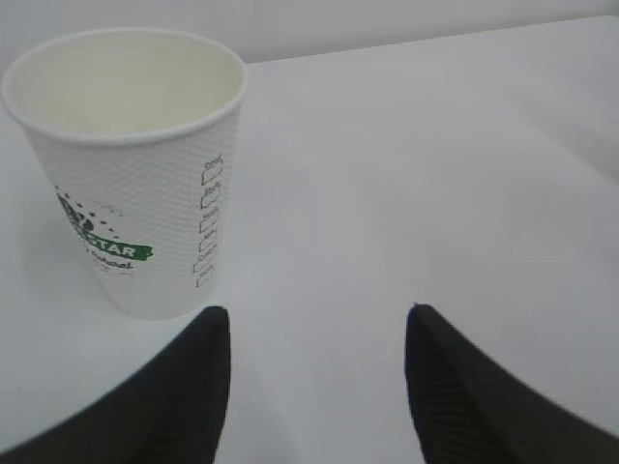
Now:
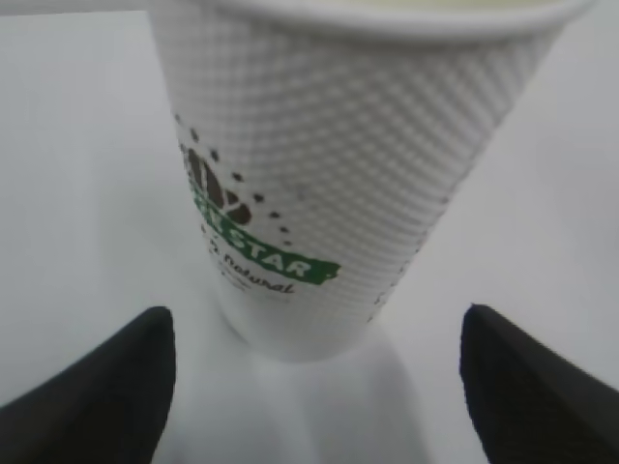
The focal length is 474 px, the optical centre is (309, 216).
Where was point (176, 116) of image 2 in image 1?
[47, 177]
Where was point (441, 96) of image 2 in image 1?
[155, 161]
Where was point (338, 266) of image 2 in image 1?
[151, 247]
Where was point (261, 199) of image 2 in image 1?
[93, 215]
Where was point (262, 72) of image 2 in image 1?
[72, 159]
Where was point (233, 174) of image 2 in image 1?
[77, 204]
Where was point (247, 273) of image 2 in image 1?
[104, 259]
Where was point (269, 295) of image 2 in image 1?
[121, 272]
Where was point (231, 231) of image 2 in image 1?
[88, 235]
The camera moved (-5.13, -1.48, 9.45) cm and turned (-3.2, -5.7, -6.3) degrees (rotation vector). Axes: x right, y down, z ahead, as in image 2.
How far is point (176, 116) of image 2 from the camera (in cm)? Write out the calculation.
Same point in image 1: (47, 177)
Lens distortion: small
Without the rotation = (47, 177) rotated by (3.2, 5.7, 6.3) degrees = (111, 128)
Disparity in x = 111 - 176 = -65 px
Pixels from centre = 111 - 309 = -198 px
Depth = (focal length * move right - pixels from centre * move ahead) / disparity = (474 * (-5.13) - (-198) * 9.45) / (-65) = (-2431.62 - (-1871.1)) / (-65) = -560.52 / (-65) = 8.6 cm
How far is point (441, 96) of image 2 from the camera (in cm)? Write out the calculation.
Same point in image 1: (155, 161)
Lens distortion: small
Without the rotation = (155, 161) rotated by (3.2, 5.7, 6.3) degrees = (213, 122)
Disparity in x = 213 - 441 = -228 px
Pixels from centre = 213 - 309 = -96 px
Depth = (focal length * move right - pixels from centre * move ahead) / disparity = (474 * (-5.13) - (-96) * 9.45) / (-228) = (-2431.62 - (-907.2)) / (-228) = -1524.42 / (-228) = 6.7 cm
